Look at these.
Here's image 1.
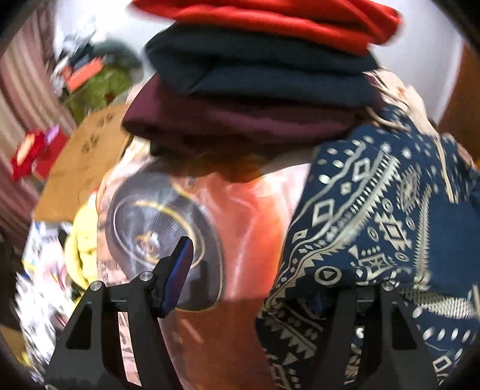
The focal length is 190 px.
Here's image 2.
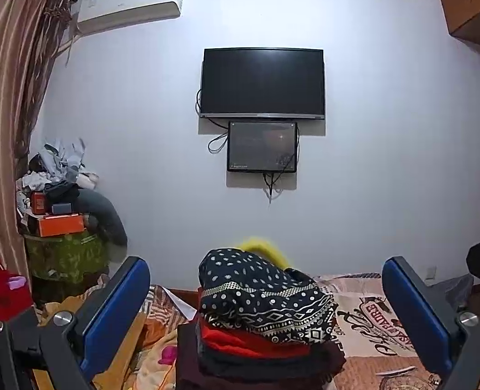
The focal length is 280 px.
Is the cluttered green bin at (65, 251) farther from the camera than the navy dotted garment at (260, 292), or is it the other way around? cluttered green bin
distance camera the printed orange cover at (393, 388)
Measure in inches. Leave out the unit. 15.2
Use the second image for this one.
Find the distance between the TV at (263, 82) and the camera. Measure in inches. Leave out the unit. 57.7
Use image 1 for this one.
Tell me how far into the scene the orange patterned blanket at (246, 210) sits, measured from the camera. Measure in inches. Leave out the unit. 6.8
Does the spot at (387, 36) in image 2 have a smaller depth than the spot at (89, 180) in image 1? no
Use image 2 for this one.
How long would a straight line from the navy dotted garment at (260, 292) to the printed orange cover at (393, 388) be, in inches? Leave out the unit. 13.5
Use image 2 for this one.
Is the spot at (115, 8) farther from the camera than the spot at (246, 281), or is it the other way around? spot at (115, 8)
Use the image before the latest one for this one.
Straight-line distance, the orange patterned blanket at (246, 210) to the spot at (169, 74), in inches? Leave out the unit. 5.3
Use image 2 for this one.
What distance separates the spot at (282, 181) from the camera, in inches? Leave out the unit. 62.0
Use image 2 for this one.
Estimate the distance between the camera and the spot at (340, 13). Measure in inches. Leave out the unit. 55.9
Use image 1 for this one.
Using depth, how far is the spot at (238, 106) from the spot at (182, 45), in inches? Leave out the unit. 2.5
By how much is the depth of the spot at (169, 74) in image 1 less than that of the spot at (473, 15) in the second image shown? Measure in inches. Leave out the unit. 34.4
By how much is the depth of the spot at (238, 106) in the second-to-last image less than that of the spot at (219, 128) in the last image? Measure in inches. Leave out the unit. 57.0
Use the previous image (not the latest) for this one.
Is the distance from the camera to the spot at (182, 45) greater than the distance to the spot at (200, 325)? no
